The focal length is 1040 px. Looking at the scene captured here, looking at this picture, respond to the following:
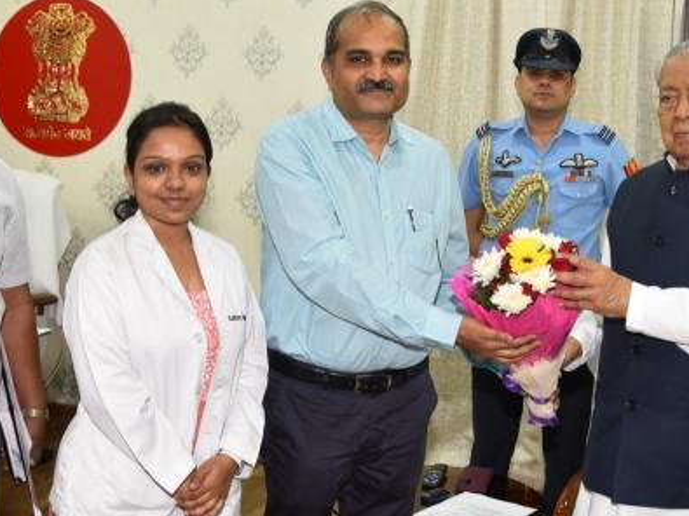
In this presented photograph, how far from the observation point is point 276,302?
2512 millimetres

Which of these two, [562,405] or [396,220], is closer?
[396,220]

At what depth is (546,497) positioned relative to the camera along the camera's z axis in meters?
3.57

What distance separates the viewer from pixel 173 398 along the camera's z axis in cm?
221

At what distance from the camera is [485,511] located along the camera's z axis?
3127 mm

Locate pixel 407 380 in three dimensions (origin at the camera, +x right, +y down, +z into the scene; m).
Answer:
(0.15, 0.30, 2.52)

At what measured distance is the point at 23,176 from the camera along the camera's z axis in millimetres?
5157

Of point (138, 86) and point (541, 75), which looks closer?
point (541, 75)

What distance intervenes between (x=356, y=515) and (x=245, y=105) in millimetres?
3183

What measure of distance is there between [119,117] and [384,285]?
139 inches

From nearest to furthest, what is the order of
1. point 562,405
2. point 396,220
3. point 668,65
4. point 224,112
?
point 668,65 → point 396,220 → point 562,405 → point 224,112

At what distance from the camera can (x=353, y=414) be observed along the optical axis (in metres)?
2.42

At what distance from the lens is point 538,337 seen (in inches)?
88.2

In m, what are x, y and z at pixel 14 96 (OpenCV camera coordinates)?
(-1.75, -0.86, 5.63)

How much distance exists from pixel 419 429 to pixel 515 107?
2.73 m

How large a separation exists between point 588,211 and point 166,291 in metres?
1.84

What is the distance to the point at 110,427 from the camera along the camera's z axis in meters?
2.14

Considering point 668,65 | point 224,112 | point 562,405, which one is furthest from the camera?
point 224,112

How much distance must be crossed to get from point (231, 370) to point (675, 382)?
93 cm

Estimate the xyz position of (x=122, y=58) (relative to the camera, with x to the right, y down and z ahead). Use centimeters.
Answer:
(-115, -104, 548)

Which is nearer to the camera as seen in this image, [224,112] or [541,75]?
[541,75]

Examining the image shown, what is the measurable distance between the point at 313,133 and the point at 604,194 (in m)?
1.48

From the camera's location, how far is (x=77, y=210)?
560 centimetres
